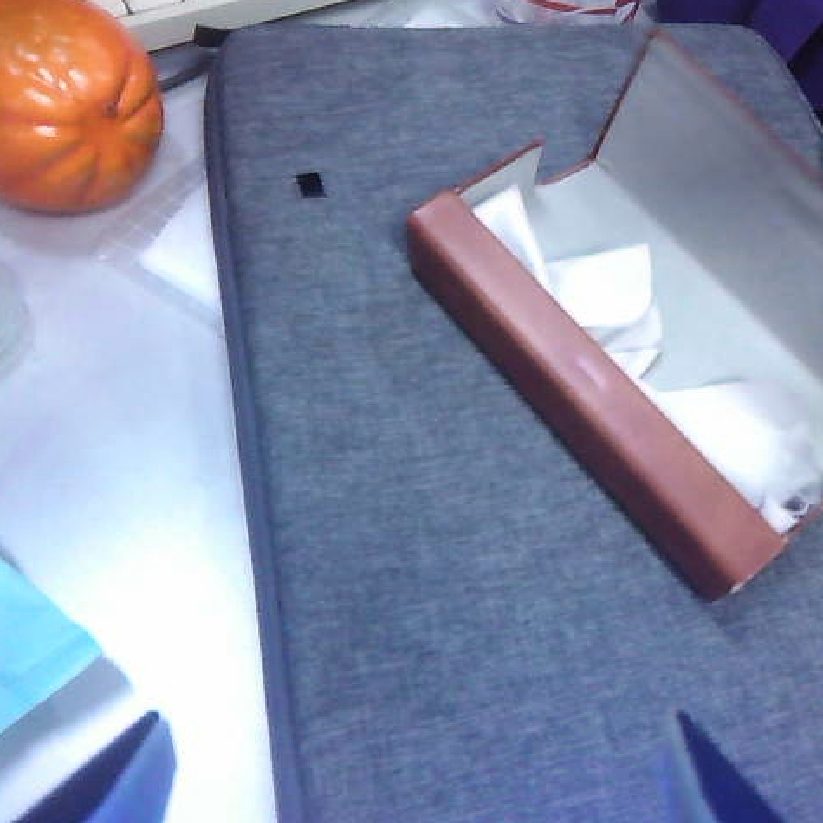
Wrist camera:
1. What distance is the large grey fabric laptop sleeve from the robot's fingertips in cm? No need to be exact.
15 cm.
